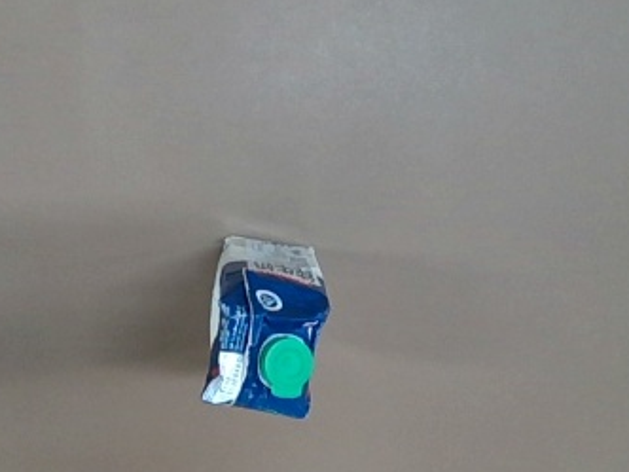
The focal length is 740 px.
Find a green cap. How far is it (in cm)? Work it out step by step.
Pixel: (285, 359)
Endpoints: (287, 336), (287, 399)
Apparent size = 399 − 336 = 63 px
True size ≈ 3.6 cm
Distance = focal length × true size / apparent size = 740 × 3.6 / 63 = 42.3 cm
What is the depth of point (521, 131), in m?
0.604
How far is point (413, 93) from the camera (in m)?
0.600
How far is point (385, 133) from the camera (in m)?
0.605
